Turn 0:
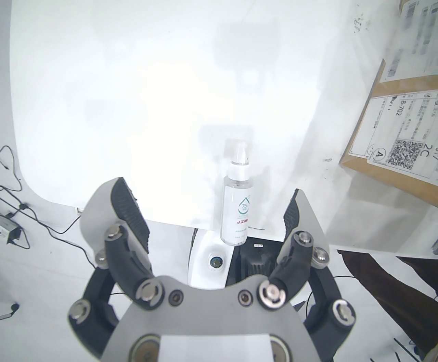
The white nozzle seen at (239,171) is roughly 2.0 centimeters across.
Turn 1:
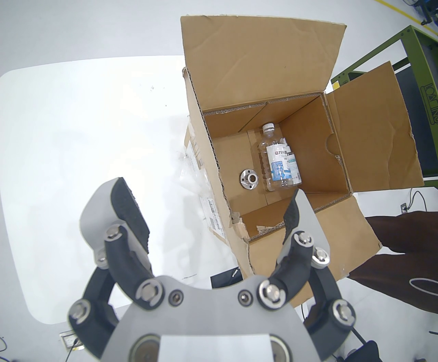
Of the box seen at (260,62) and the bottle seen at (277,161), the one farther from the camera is the bottle.
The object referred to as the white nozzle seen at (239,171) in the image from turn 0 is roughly 4.4 centimeters long.
